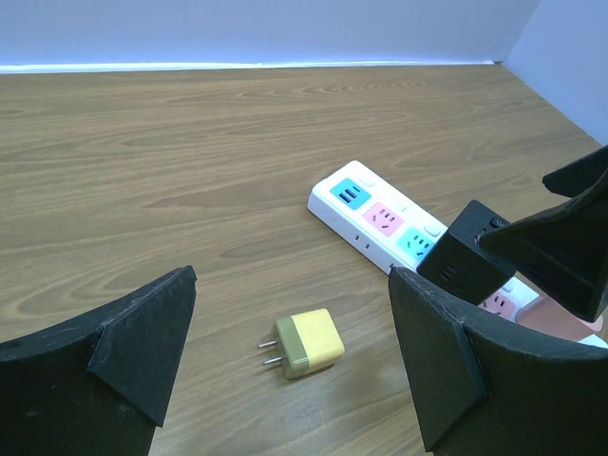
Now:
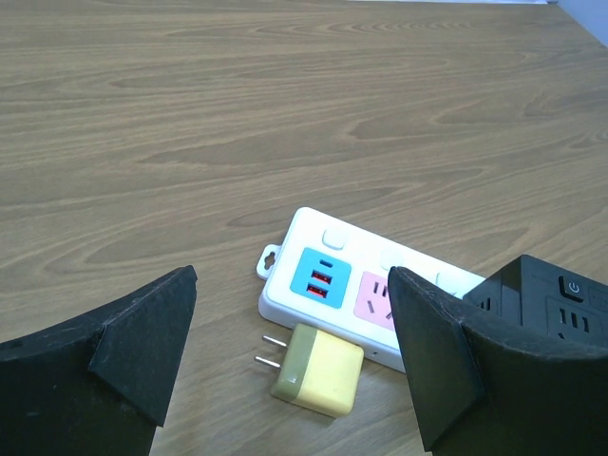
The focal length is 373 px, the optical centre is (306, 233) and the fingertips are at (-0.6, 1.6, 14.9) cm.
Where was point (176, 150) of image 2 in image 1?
[176, 196]
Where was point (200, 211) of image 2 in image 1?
[198, 245]
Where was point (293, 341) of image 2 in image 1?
[280, 332]
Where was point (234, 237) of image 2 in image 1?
[225, 266]
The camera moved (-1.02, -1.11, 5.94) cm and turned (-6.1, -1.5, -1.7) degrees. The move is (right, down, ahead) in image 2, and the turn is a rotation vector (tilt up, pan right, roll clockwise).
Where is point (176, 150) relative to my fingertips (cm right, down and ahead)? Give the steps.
Same point in image 1: (176, 196)
Lens distortion: small
Corrected for the turn = (176, 196) rotated by (6.1, 1.5, 1.7) degrees = (187, 152)
Parallax in x = 187 - 176 = 11 px
Pixels from centre = 187 - 306 = -119 px
Depth = (focal length * move right - pixels from centre * move ahead) / parallax = (373 * (-1.02) - (-119) * 5.94) / 11 = (-380.46 - (-706.86)) / 11 = 326.4 / 11 = 29.7 cm
Right of the camera = (x - centre x) * depth / focal length = (176 - 306) * 29.7 / 373 = -10.4 cm
Down from the camera = (y - centre y) * depth / focal length = (150 - 233) * 29.7 / 373 = -6.6 cm
From the fingertips = (right, down, depth) - fingertips = (-10.4, -6.6, 29.7) - (-0.6, 1.6, 14.9) = (-9.8, -8.2, 14.8) cm
Between the fingers? no
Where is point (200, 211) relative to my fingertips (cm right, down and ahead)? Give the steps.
Same point in image 1: (198, 245)
Lens distortion: small
Corrected for the turn = (198, 245) rotated by (6.1, 1.5, 1.7) degrees = (209, 202)
Parallax in x = 209 - 200 = 9 px, too small to triangulate
Depth by eye: about 27.6 cm
Right of the camera = (x - centre x) * depth / focal length = (200 - 306) * 27.6 / 373 = -7.8 cm
Down from the camera = (y - centre y) * depth / focal length = (211 - 233) * 27.6 / 373 = -1.6 cm
From the fingertips = (right, down, depth) - fingertips = (-7.8, -1.6, 27.6) - (-0.6, 1.6, 14.9) = (-7.2, -3.2, 12.7) cm
Between the fingers? no
